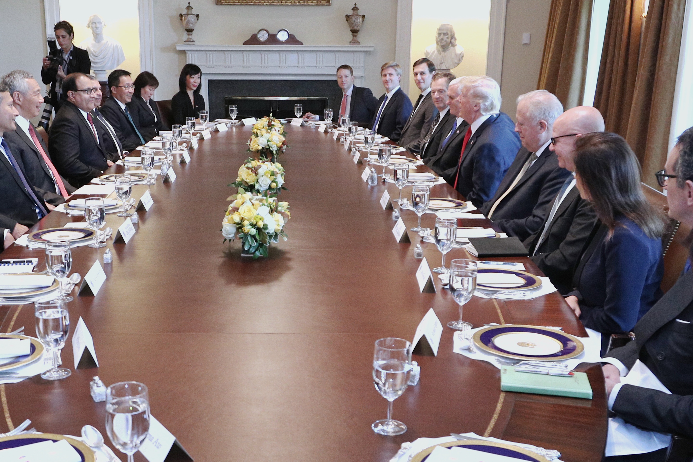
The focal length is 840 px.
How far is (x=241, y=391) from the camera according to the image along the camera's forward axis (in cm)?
174

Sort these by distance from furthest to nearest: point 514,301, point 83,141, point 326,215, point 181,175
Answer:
point 83,141
point 181,175
point 326,215
point 514,301

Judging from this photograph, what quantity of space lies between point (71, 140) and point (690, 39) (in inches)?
194

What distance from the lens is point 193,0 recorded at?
1056cm

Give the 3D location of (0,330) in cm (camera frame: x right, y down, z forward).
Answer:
(-88, 25, 207)

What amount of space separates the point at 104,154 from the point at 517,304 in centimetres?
466

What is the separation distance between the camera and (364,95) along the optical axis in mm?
9552

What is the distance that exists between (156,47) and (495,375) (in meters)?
9.55

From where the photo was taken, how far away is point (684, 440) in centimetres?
192

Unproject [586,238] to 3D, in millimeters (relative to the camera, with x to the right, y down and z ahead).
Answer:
(855, 33, 3104)

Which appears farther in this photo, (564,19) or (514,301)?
(564,19)

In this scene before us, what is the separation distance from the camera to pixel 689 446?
1914 mm

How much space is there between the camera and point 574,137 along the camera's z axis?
11.3 feet

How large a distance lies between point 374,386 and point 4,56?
9922mm

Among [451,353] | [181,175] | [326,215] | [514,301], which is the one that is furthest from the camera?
[181,175]

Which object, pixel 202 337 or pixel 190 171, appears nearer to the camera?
pixel 202 337

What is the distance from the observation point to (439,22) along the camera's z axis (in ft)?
36.3

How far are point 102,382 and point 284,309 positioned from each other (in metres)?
0.66

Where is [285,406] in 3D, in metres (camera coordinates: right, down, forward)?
(-0.12, 0.35, 1.67)

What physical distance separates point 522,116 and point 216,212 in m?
1.55

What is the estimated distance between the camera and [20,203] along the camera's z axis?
14.3 feet

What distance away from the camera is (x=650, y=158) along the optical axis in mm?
7339

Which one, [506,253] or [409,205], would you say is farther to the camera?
[409,205]
